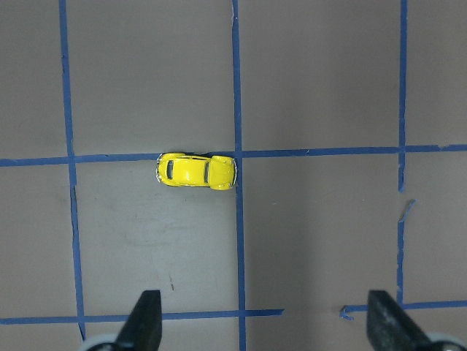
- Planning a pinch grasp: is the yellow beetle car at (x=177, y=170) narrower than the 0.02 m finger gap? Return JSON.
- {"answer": false}
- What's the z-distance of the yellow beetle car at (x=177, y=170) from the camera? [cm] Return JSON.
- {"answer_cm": 45.8}
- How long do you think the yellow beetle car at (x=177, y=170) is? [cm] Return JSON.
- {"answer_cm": 11.2}
